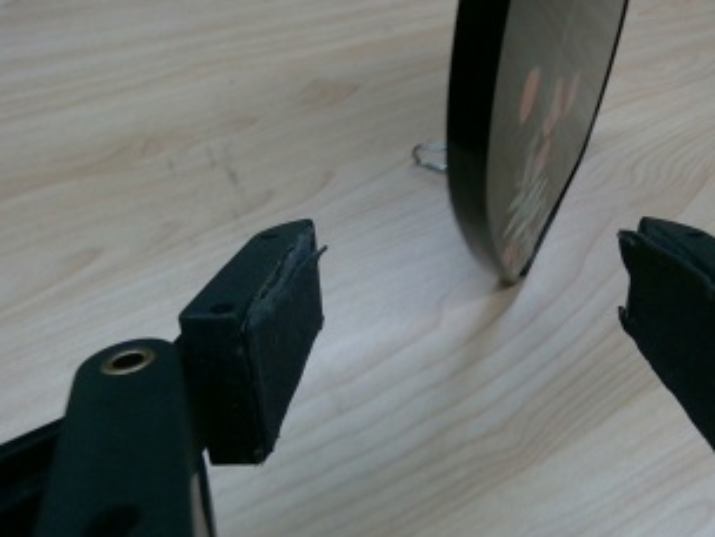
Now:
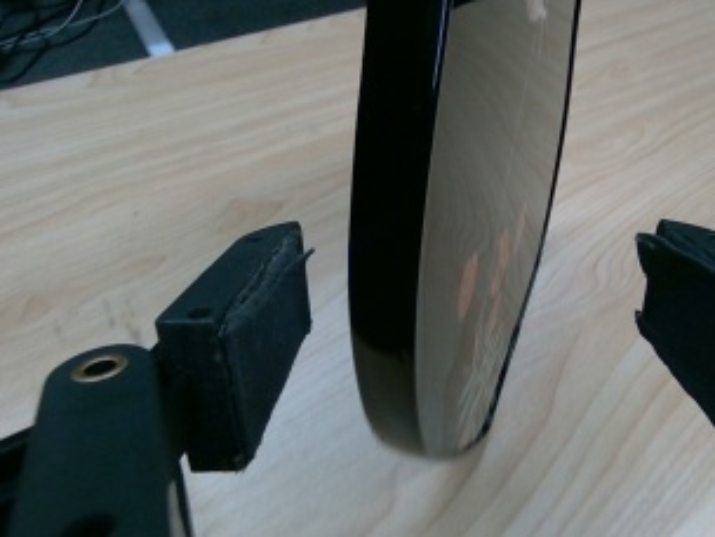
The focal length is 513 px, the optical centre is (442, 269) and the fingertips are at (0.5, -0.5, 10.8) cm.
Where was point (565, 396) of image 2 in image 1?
[593, 263]
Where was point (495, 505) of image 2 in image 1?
[525, 333]
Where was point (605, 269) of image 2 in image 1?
[643, 170]
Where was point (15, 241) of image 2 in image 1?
[134, 94]
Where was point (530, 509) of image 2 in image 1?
[553, 341]
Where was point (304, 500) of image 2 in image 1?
[368, 309]
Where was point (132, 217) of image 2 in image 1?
[229, 85]
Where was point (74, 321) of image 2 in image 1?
[183, 160]
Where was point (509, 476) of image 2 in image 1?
[538, 316]
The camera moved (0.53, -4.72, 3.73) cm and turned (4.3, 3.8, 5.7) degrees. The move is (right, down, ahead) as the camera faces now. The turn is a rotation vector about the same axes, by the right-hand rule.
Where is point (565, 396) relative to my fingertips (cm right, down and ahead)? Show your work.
Match in image 1: (593, 263)
Lens distortion: small
With the camera's turn undone = (593, 263) rotated by (-4.3, -3.8, -5.7) degrees = (557, 288)
Shift in y = 288 − 396 = -108 px
Pixels from centre = 288 − 269 = 19 px
Depth = (focal length × move down − pixels from centre × move ahead) ÷ shift = (513 × (-4.72) − 19 × 3.73) ÷ (-108) = (-2421.36 − 70.87) ÷ (-108) = -2492.23 ÷ (-108) = 23.1 cm
Right of the camera = (x − centre x) × depth ÷ focal length = (565 − 442) × 23.1 ÷ 513 = 5.5 cm
Down from the camera = (y − centre y) × depth ÷ focal length = (396 − 269) × 23.1 ÷ 513 = 5.7 cm
From the fingertips = (right, down, depth) − fingertips = (5.5, 5.7, 23.1) − (0.5, -0.5, 10.8) = (5.0, 6.2, 12.3) cm
Is that point where the fingertips would close? no
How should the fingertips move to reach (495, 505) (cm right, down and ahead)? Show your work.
Match in image 1: (525, 333)
Lens distortion: small
With the camera's turn undone = (525, 333) rotated by (-4.3, -3.8, -5.7) degrees = (499, 365)
Shift in y = 365 − 505 = -140 px
Pixels from centre = 365 − 269 = 96 px
Depth = (focal length × move down − pixels from centre × move ahead) ÷ shift = (513 × (-4.72) − 96 × 3.73) ÷ (-140) = (-2421.36 − 358.08) ÷ (-140) = -2779.44 ÷ (-140) = 19.9 cm
Right of the camera = (x − centre x) × depth ÷ focal length = (495 − 442) × 19.9 ÷ 513 = 2.1 cm
Down from the camera = (y − centre y) × depth ÷ focal length = (505 − 269) × 19.9 ÷ 513 = 9.2 cm
From the fingertips = (right, down, depth) − fingertips = (2.1, 9.2, 19.9) − (0.5, -0.5, 10.8) = (1.6, 9.7, 9.1) cm
Is that point where the fingertips would close? no
